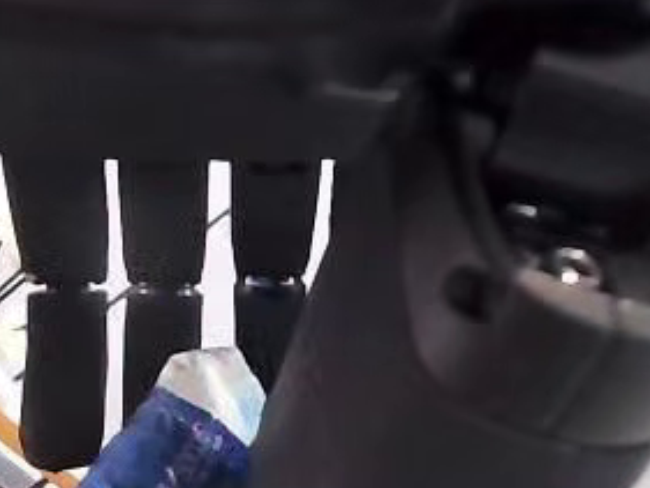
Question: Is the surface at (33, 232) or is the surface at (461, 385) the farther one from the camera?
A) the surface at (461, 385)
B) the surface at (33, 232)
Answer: B) the surface at (33, 232)

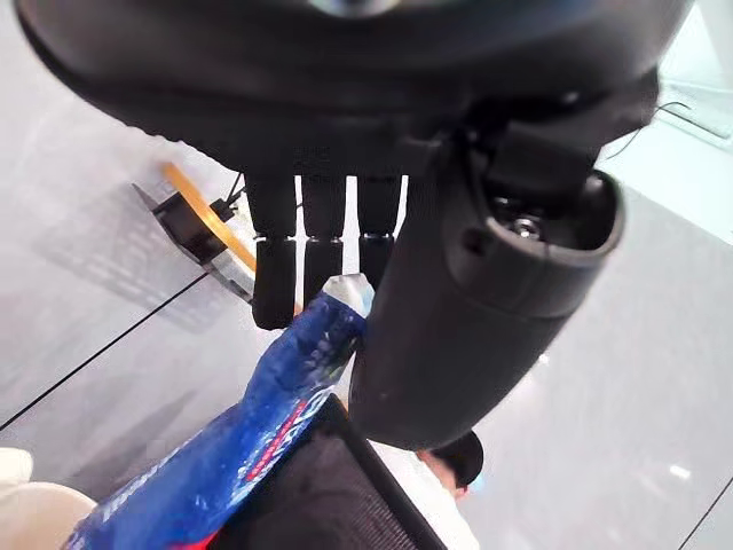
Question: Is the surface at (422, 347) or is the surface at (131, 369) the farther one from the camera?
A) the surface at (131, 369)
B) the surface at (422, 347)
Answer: A) the surface at (131, 369)

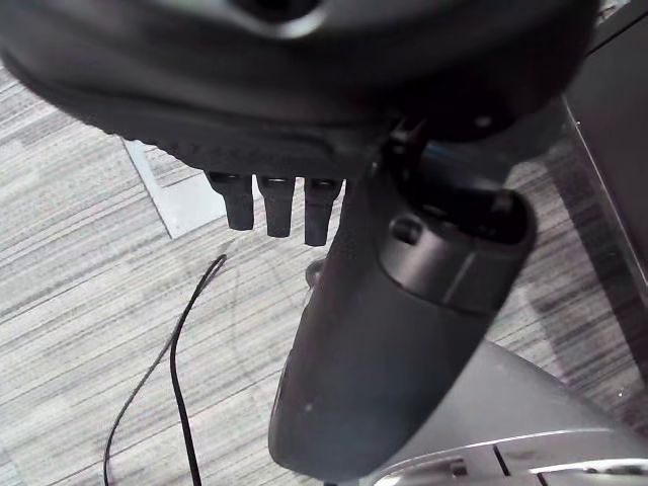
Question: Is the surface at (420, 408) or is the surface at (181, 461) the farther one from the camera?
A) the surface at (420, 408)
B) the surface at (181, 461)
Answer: B) the surface at (181, 461)

